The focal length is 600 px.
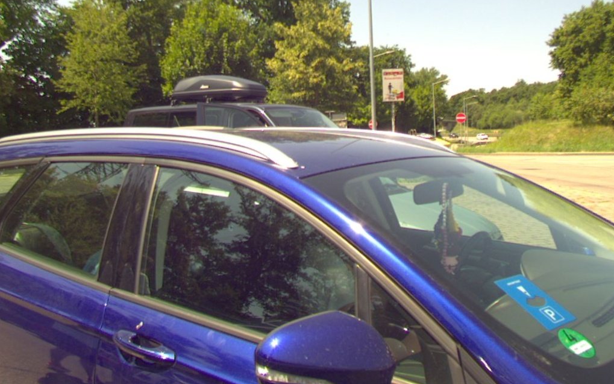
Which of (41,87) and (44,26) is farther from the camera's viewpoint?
(41,87)

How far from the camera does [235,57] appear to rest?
34138mm

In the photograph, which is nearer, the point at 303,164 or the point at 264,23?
the point at 303,164

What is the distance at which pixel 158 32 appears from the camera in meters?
48.4

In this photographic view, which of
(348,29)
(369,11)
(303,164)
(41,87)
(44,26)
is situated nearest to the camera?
(303,164)

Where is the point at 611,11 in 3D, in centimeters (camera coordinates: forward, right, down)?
(4704, 2378, -1379)

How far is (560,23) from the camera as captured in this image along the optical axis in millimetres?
50717

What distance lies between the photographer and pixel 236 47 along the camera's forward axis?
34.1m

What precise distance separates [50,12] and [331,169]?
44.9 metres

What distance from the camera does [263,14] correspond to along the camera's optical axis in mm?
70666

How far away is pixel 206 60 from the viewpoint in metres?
33.8

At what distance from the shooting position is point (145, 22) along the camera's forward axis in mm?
43364

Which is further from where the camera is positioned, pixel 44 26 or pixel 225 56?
pixel 44 26

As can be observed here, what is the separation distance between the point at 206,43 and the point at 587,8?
1322 inches

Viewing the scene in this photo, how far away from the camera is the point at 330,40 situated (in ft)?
82.5

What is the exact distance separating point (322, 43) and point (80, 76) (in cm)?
1540

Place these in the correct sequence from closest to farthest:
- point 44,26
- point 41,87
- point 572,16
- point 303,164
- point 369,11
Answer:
point 303,164, point 369,11, point 44,26, point 41,87, point 572,16

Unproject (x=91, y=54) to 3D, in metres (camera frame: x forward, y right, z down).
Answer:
(29.80, -11.08, -6.82)

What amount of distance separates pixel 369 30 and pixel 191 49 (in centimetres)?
1215

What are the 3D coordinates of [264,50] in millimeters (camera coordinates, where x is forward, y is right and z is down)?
(67422, -4919, -15754)

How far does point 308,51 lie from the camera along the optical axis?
23.8 metres

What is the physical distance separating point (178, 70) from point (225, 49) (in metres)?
3.01

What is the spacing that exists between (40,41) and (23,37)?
1073 millimetres
